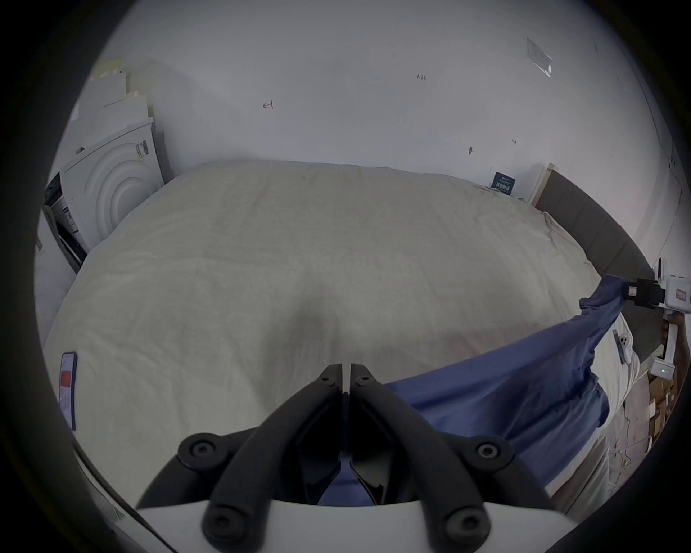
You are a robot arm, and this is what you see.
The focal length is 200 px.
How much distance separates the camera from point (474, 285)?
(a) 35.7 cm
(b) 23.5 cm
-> a
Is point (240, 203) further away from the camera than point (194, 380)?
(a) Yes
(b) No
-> a
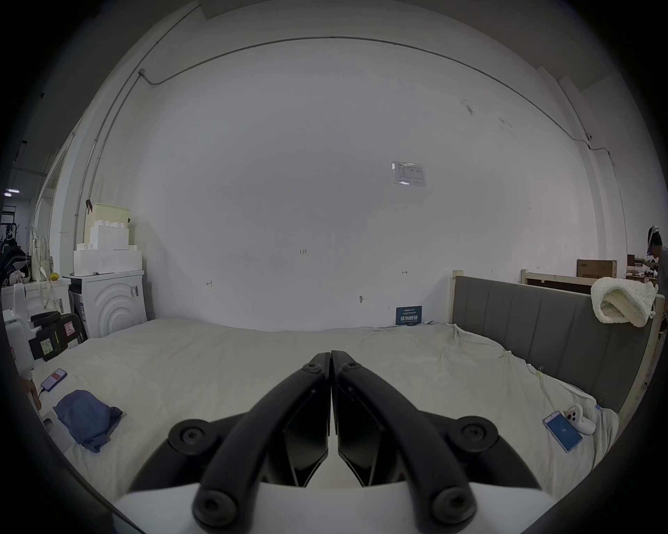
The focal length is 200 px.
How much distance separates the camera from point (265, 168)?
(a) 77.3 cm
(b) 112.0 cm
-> b
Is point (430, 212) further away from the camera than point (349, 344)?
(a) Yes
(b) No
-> a
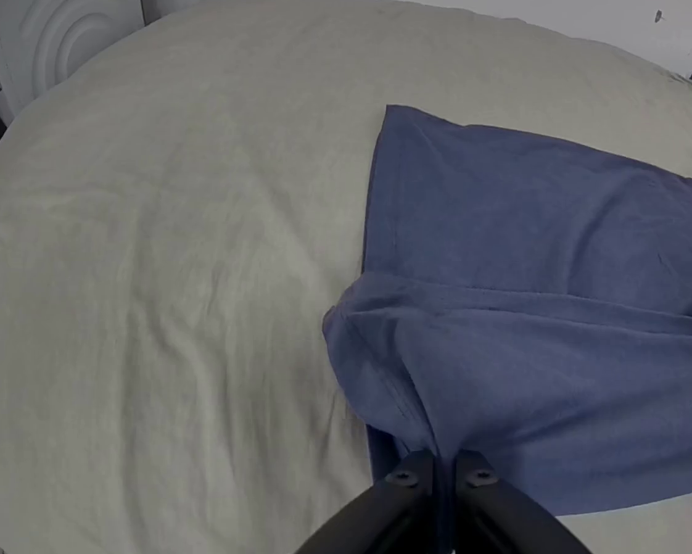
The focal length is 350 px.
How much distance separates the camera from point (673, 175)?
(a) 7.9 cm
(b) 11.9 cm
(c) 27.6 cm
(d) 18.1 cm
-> c
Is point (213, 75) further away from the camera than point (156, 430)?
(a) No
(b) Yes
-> b
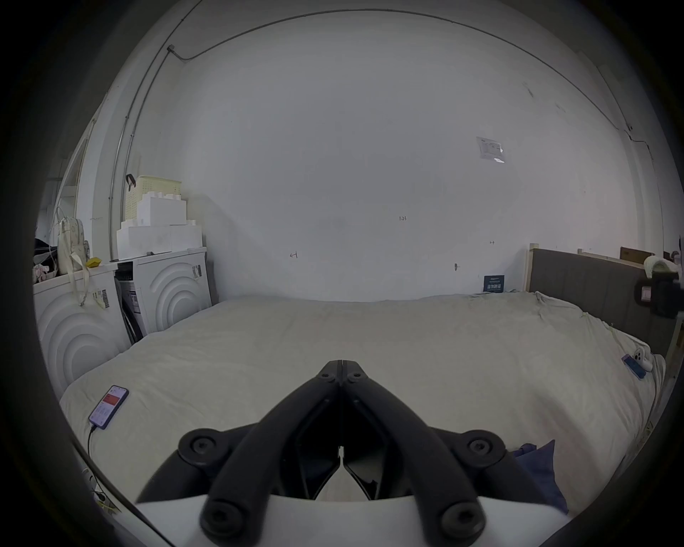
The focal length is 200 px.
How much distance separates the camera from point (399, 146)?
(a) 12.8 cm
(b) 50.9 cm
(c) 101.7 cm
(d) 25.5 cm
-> c
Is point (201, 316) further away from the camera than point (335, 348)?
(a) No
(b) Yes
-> b
